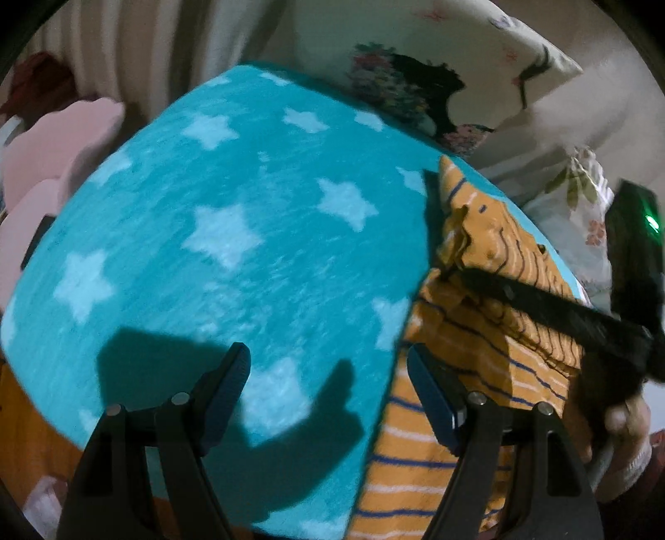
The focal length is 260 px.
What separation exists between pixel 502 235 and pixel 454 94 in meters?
0.193

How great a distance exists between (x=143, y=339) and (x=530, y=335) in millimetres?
360

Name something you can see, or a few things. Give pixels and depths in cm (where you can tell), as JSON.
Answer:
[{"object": "sweater", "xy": [469, 374], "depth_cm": 18.6}, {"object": "pink cloud-shaped board", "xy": [45, 157]}, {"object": "blanket", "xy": [232, 249], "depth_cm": 16.2}]

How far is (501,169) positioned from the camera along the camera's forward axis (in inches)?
15.32

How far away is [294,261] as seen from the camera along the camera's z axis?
175 millimetres

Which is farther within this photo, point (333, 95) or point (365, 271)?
point (333, 95)

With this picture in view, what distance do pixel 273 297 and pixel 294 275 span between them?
21 millimetres

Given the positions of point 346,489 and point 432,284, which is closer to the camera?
point 346,489

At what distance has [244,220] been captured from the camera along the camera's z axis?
0.569 feet

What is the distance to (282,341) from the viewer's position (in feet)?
0.492

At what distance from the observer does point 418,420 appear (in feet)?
0.501

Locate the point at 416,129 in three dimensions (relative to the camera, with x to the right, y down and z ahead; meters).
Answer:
(0.135, -0.227, 0.330)

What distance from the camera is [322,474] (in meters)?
0.121

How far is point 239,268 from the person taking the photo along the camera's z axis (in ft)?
0.520

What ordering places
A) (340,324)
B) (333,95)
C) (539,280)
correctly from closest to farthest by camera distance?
(340,324), (539,280), (333,95)

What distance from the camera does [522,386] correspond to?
204 millimetres

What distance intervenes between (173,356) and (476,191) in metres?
0.322

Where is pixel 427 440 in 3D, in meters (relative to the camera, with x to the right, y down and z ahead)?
(0.072, 0.118, 0.149)
